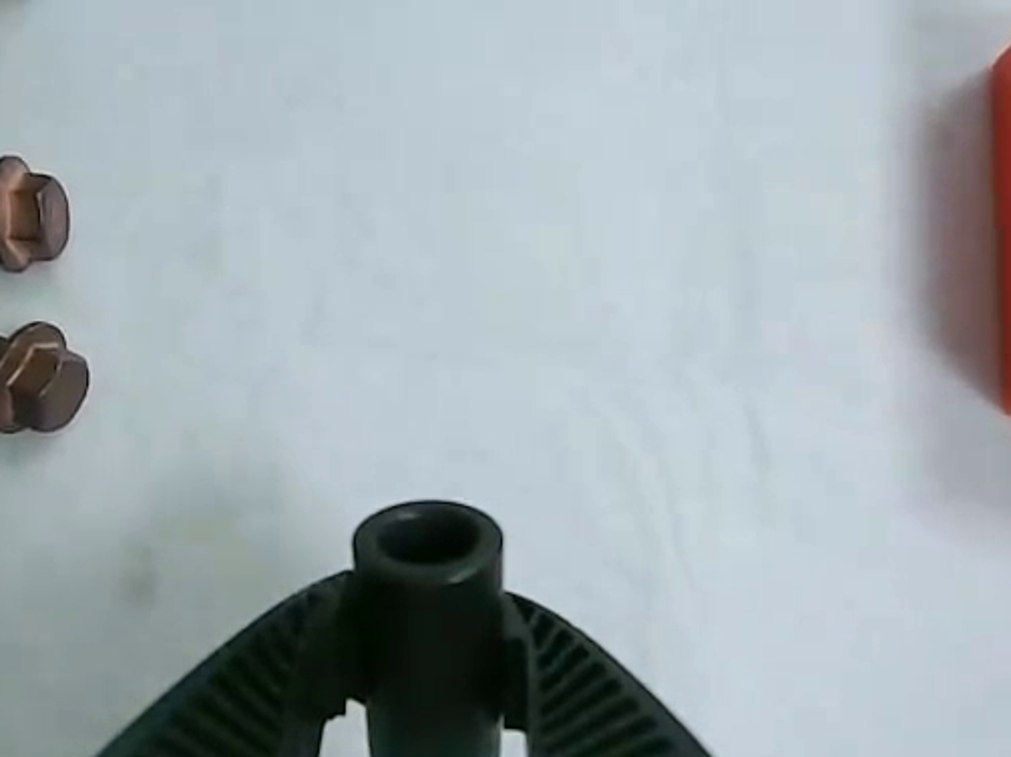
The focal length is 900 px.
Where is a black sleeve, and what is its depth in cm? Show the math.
Location: (431, 643)
Endpoints: (356, 649), (509, 649)
Span in the image = 509 − 356 = 153 px
Physical span ≈ 2.1 cm
Distance from the camera = focal length × physical span / span in the image = 900 × 2.1 / 153 = 12.4 cm
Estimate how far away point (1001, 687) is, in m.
0.186
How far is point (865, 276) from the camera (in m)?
0.210
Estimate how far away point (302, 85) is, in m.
0.199
